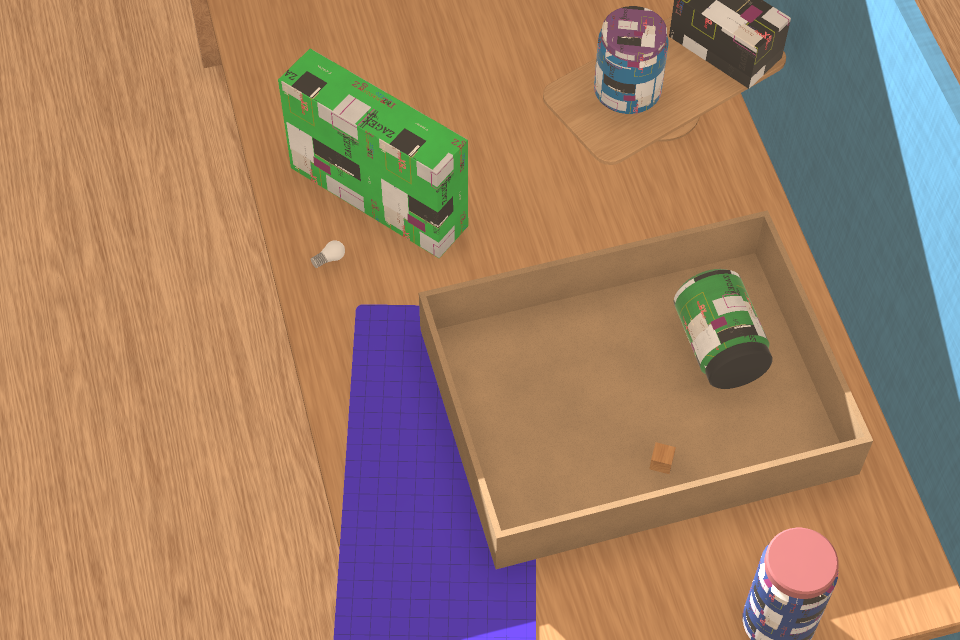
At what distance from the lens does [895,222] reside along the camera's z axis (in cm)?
187.4

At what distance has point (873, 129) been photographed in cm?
187.8

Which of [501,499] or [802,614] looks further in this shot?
[501,499]

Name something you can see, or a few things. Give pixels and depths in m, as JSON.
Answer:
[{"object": "bulb", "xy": [329, 254], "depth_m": 1.956}]

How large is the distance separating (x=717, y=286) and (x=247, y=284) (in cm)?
102.1

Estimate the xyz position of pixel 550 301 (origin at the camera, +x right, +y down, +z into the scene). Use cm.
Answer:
(7.9, -2.1, 193.7)

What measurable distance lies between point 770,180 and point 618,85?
0.740 ft

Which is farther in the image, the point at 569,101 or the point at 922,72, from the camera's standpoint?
the point at 569,101

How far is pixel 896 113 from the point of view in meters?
1.808

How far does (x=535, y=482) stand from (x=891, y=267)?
46.8 centimetres

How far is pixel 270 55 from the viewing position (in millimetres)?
2135

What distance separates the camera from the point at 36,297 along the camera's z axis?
2659 millimetres

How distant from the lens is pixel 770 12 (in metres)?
1.992

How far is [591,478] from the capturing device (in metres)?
1.821

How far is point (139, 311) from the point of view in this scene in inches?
104.16

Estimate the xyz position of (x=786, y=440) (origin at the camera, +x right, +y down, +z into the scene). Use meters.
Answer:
(0.327, 0.129, 1.846)

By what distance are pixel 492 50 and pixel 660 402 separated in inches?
20.99

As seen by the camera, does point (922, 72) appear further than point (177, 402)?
No
